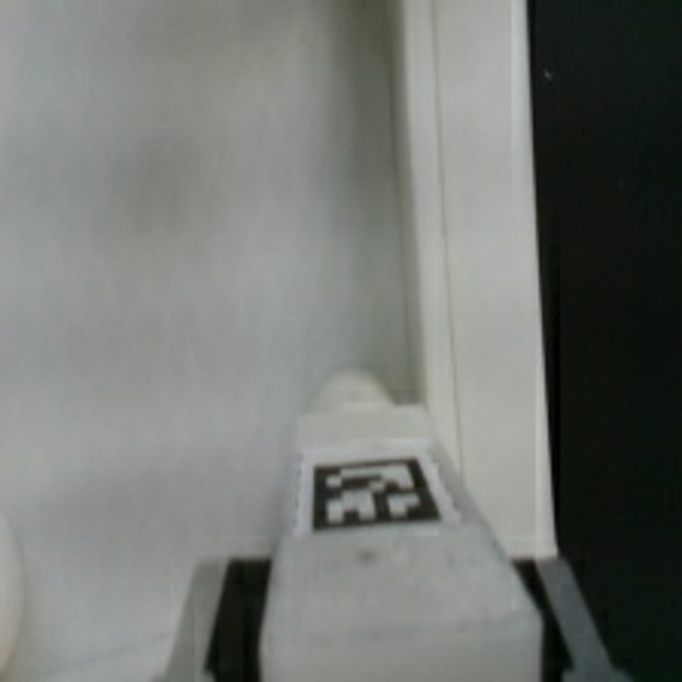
### Give an estimate of the distance between point [120, 144] and point [595, 196]. Give it in centimeters. Tell me briefly.
From point [120, 144] to point [595, 196] it is 13.5 cm.

### Where along the depth axis is point [120, 144], counting from the camera? Give it in centimeters. Tell me briefly.
Relative to the camera, point [120, 144] sits at a depth of 13.8 cm.

### what depth is point [22, 269] at
Give it in centimeters. Tell me briefly.
Point [22, 269] is at a depth of 14.1 cm.

### how far point [28, 369] from point [22, 269]
Give it in centimeters. Tell me briefly.
A string stretched from point [28, 369] to point [22, 269] would measure 1.7 cm.

